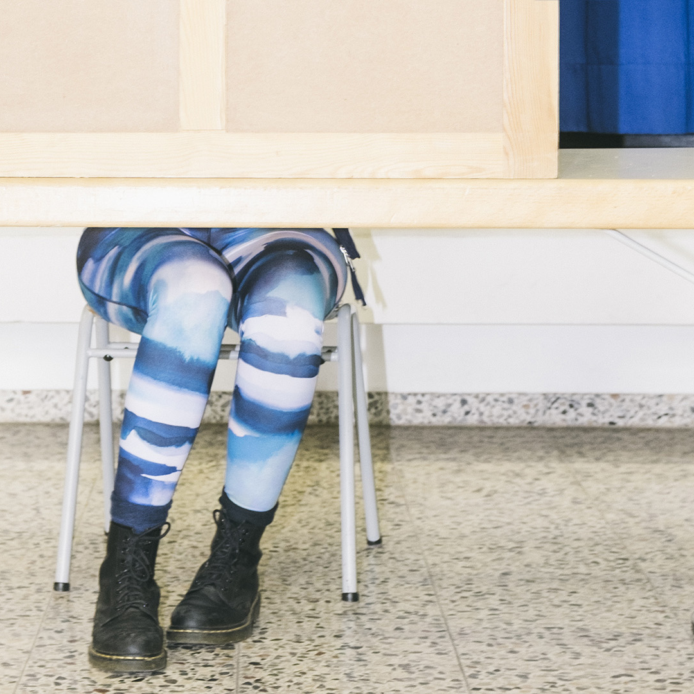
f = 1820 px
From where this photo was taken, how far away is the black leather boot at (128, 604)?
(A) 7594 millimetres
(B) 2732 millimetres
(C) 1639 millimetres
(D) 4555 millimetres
B
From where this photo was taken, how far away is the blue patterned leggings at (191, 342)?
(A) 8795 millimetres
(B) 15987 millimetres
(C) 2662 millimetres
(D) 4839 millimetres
C
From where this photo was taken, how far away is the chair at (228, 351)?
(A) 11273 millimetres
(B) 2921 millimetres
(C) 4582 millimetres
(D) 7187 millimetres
B
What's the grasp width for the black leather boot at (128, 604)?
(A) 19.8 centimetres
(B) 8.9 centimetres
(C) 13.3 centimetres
B
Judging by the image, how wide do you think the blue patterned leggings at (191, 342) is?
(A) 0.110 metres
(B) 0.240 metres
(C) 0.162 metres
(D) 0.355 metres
D
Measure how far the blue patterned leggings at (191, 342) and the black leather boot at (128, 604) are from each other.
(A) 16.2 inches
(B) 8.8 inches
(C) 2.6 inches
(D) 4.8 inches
A
